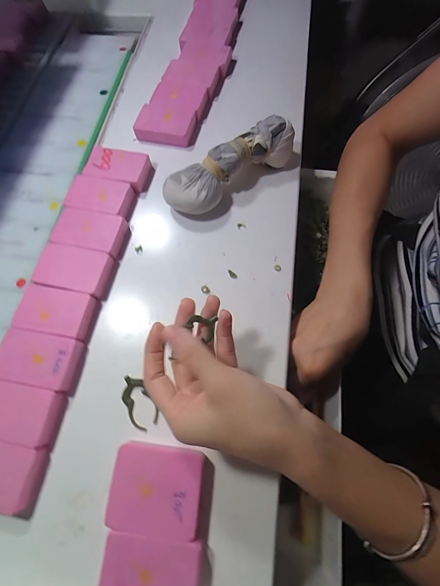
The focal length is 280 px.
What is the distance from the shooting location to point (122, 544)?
0.21 m

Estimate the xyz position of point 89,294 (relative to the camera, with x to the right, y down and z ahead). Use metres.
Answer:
(-0.128, 0.000, 0.269)

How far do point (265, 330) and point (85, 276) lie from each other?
0.18m

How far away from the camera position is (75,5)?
45.8 cm

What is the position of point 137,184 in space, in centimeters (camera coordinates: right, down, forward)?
(-9.5, -12.7, 31.2)

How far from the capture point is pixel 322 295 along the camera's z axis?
0.29 m

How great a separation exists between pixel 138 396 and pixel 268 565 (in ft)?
0.51

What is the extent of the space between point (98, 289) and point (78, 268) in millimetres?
31

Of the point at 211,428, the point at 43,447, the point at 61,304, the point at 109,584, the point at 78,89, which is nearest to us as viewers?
the point at 211,428

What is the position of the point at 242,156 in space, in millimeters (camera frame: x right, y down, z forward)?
(24, -146, 289)

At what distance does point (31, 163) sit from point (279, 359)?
372 mm

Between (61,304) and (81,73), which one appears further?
(81,73)

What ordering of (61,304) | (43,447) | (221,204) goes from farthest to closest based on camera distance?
(221,204)
(61,304)
(43,447)

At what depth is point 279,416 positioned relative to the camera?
16.8cm

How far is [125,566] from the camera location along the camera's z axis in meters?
0.20

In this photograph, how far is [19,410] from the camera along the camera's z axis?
0.24m

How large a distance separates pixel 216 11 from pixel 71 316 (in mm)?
485

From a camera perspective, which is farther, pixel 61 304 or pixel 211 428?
pixel 61 304

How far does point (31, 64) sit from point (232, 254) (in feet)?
1.48

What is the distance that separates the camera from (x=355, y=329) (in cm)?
26.2

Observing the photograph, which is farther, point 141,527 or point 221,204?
point 221,204

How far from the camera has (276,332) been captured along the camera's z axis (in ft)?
0.88

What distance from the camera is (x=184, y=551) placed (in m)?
0.21
